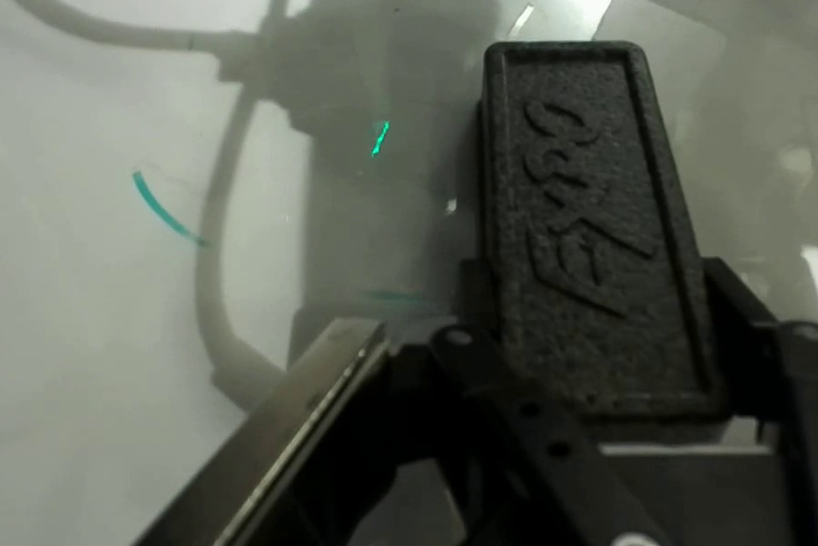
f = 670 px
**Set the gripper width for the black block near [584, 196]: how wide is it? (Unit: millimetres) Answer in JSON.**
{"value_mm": 48}

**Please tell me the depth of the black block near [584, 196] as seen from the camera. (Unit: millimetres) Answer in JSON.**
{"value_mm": 162}

